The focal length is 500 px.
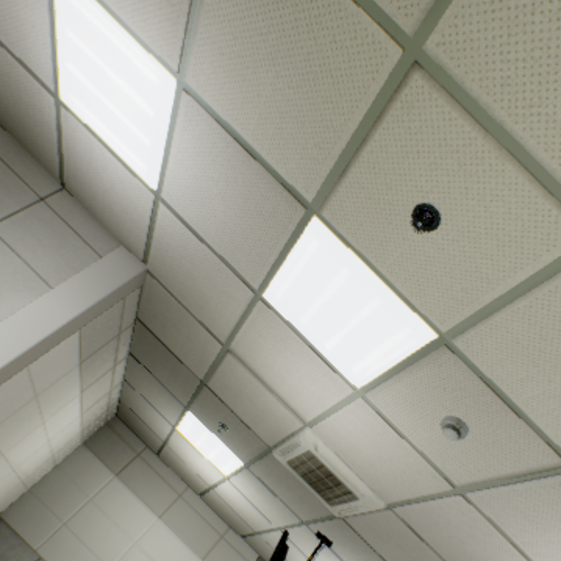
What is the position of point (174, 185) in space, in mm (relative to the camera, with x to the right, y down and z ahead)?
(-699, -613, 3504)

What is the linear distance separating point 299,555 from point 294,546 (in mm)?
253

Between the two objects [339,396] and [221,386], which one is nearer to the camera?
[339,396]

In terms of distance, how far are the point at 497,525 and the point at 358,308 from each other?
6.33 feet

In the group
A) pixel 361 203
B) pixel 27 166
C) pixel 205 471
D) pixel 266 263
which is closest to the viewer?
pixel 361 203

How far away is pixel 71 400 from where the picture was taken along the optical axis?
584 cm

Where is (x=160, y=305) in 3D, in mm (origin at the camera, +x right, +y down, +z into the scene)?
(-1115, 264, 4778)

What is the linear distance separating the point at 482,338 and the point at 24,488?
24.3 ft

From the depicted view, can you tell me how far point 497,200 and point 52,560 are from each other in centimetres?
815

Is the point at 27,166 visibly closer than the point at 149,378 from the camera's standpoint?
Yes

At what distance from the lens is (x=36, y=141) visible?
446 cm

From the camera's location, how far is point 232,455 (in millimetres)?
5989

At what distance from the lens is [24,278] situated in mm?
4138

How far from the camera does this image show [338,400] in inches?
146

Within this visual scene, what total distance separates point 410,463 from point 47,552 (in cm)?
645

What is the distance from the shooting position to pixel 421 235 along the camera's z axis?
239 centimetres

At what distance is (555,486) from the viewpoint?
2694 mm

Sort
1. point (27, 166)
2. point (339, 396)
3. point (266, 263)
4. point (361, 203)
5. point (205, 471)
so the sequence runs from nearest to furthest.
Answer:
point (361, 203) < point (266, 263) < point (339, 396) < point (27, 166) < point (205, 471)

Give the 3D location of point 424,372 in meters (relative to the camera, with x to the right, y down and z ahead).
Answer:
(0.87, 0.56, 2.90)

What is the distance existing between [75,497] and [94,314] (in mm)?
4958

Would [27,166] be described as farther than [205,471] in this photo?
No

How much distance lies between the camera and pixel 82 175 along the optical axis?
4287mm

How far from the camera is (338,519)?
5031 mm
